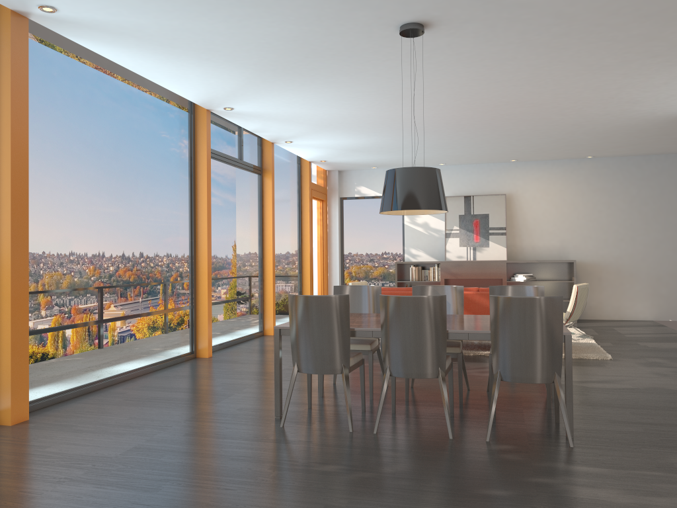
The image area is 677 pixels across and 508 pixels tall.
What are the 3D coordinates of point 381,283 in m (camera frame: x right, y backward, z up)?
(0.93, -12.58, -0.74)

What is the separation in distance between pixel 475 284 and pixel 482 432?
24.4 ft

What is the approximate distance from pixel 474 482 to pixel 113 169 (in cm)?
457

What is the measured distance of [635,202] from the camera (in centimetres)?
1123

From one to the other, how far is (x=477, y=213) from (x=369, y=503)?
946 centimetres

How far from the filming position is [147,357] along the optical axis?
6.44 metres

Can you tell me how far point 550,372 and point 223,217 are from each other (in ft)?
18.0

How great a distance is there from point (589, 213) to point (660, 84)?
515 centimetres

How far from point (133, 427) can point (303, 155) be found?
720 centimetres

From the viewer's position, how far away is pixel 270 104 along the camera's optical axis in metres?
7.24

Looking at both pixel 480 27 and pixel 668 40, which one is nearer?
pixel 480 27

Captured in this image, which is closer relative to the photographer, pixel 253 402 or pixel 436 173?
pixel 436 173

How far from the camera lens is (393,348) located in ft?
13.6

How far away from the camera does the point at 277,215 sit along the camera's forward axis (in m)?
10.3

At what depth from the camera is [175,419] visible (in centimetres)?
454

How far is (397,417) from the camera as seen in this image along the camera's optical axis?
453 centimetres

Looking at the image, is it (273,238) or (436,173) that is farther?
(273,238)

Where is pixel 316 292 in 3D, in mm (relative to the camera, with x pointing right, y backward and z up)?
(-459, -12153, -908)

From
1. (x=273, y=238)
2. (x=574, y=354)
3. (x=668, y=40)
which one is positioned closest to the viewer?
(x=668, y=40)

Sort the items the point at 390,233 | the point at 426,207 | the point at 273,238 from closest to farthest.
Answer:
the point at 426,207, the point at 273,238, the point at 390,233

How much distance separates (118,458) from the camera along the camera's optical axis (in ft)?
12.0

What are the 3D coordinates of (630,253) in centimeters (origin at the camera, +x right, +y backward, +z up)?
(560, -1125, -9)

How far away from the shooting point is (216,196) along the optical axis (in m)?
8.09
